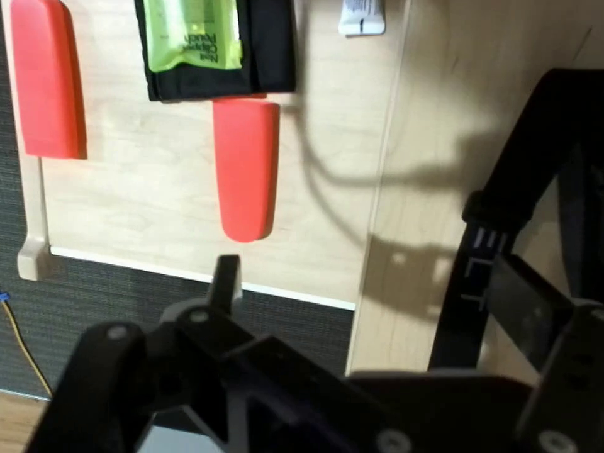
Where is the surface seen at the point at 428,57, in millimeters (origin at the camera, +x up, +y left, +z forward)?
(85, -63, 234)

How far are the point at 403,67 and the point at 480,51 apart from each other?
0.121ft

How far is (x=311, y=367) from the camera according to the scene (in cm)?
9.0

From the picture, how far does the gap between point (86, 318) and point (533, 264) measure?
1.348 meters

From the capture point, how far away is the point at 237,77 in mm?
307

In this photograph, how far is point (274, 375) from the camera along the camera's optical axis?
0.284 feet

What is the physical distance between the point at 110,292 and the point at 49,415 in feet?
4.338

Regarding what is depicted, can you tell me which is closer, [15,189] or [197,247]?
[197,247]

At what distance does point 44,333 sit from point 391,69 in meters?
1.443

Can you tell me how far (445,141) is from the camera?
9.75 inches

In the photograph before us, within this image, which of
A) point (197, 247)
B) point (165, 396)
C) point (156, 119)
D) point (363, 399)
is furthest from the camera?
point (197, 247)

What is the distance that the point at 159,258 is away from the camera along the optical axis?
389 millimetres

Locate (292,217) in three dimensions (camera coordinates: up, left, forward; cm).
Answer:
(0.7, 0.8, 35.8)

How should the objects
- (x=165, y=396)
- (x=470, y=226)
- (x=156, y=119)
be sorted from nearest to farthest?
1. (x=165, y=396)
2. (x=470, y=226)
3. (x=156, y=119)

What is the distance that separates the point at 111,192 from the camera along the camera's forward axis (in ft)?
1.221

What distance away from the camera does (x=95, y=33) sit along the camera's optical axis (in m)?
0.326

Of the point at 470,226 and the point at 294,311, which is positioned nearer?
the point at 470,226

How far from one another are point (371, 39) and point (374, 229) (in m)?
0.128

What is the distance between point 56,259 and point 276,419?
388mm

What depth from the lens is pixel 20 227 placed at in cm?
125.4

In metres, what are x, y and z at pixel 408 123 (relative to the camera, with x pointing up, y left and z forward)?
(0.055, -0.056, 0.247)

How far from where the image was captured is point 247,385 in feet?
0.291

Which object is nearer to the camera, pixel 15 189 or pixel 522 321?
pixel 522 321
